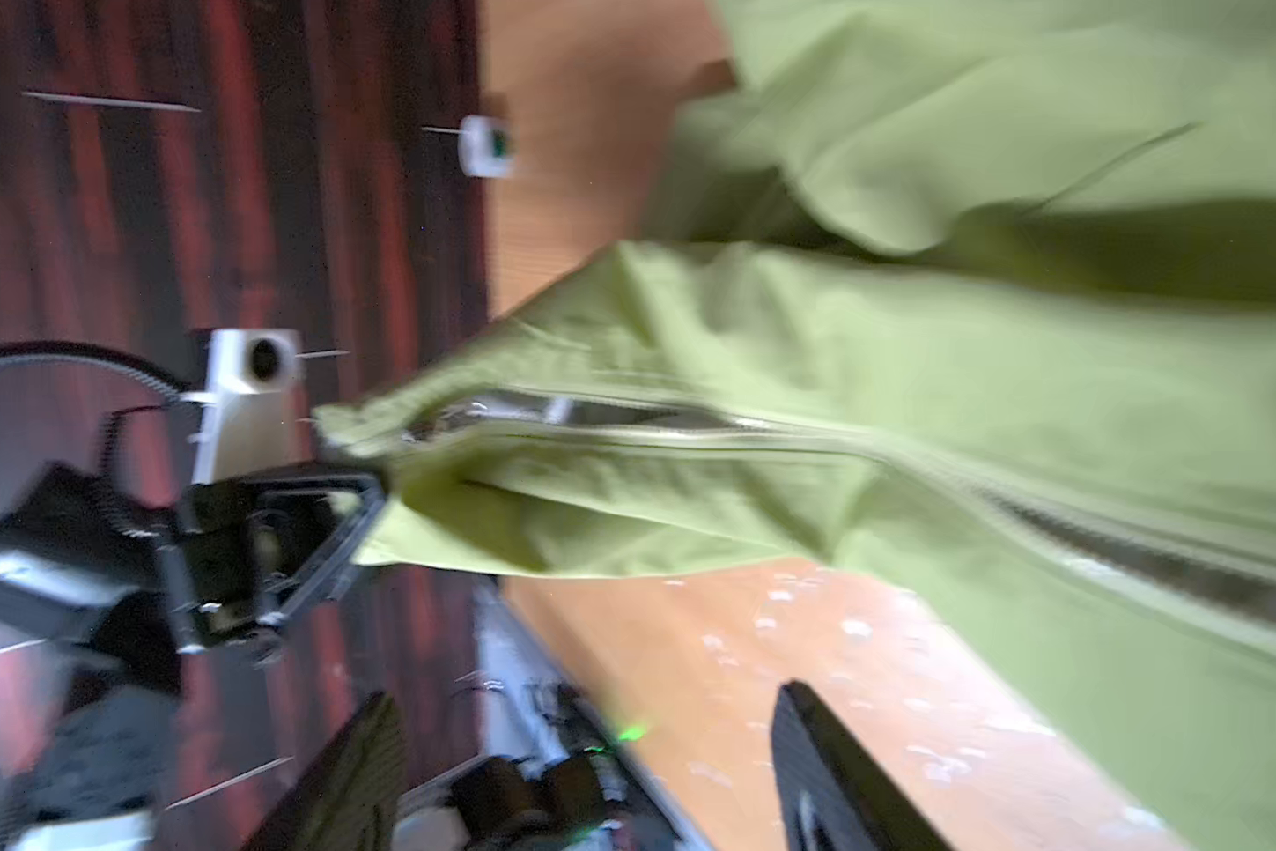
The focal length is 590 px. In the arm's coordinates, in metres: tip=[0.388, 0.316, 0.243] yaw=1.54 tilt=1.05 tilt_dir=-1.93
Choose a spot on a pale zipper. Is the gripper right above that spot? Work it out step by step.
Pale zipper: at (524, 415)
Going straight down, the gripper lands at: (573, 718)
Offset right in the picture ≈ -0.177 m
Offset up in the picture ≈ 0.000 m
Picture right, in the arm's axes = (cos(yaw), sin(yaw)) = (cos(1.54), sin(1.54)) = (0.031, 1.000)
Picture up, in the arm's axes = (-sin(yaw), cos(yaw)) = (-1.000, 0.031)
Move = offset right × picture right + offset up × picture up = -0.177 × (0.031, 1.000) + 0.000 × (-1.000, 0.031) = (-0.005, -0.177) m
Target = tip + move = (0.388, 0.316) + (-0.005, -0.177) = (0.383, 0.139) m
Distance to move = √((-0.005)² + (-0.177)²) = 0.177 m
Lined up (within 0.02 m)? 0.177 ≥ 0.02, so no
